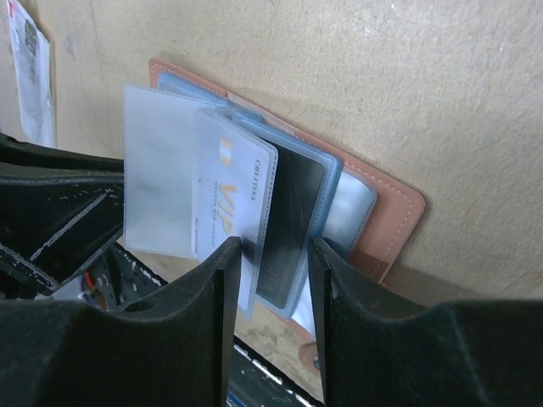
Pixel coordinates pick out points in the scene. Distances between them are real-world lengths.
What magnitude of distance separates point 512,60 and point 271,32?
0.09 meters

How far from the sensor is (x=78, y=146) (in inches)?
12.40

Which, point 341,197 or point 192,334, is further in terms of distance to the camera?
point 341,197

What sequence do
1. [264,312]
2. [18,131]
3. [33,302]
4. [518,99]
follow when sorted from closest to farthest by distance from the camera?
[33,302] → [518,99] → [264,312] → [18,131]

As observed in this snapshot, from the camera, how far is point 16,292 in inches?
6.47

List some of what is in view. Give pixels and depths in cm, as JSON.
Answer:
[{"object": "VIP card", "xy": [227, 199], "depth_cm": 15.0}]

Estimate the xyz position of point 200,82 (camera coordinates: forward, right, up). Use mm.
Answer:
(167, -39, 63)

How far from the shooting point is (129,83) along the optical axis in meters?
0.22

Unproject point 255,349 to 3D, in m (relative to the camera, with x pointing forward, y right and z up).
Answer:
(0.228, -0.015, -0.097)

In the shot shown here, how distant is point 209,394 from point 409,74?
4.30 inches

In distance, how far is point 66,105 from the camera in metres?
0.30

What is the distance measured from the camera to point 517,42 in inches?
3.35

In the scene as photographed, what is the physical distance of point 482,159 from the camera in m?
0.10

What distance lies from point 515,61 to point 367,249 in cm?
8.0

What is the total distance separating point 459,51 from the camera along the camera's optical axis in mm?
94

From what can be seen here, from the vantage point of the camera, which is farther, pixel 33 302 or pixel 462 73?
pixel 462 73

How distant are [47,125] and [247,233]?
0.31 meters

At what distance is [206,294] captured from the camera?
0.276 feet
